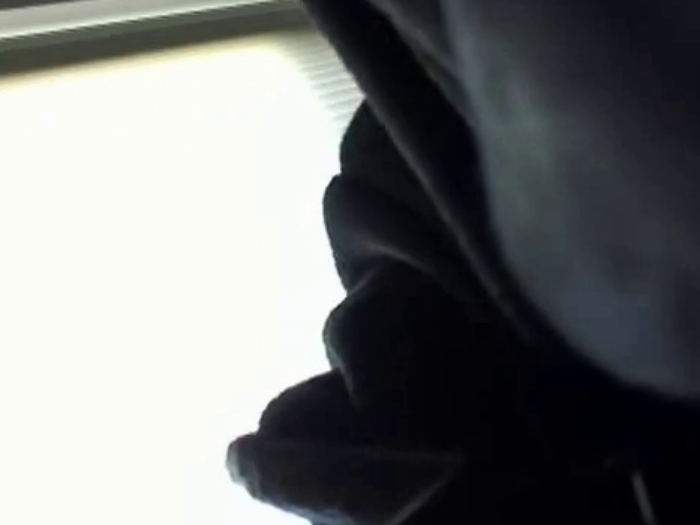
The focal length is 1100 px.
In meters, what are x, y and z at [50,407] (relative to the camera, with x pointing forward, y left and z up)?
(1.119, 0.276, -0.138)

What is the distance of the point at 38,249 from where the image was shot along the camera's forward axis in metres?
1.16

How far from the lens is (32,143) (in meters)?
1.20

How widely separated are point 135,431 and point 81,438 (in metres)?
0.05

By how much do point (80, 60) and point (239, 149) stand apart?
7.39 inches

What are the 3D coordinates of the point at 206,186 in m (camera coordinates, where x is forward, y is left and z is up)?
(1.275, 0.153, 0.083)

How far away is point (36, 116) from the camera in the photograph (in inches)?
47.46

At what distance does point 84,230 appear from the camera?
1192 millimetres

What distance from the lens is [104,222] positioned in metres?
1.20

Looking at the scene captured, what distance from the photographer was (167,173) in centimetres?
125.8

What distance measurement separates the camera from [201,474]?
116.8 centimetres

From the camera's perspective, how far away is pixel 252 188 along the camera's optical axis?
1306 mm

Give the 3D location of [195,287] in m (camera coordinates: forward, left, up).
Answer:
(1.229, 0.158, -0.027)

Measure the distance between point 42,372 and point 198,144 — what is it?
0.31 m

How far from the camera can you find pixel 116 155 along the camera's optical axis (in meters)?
1.23
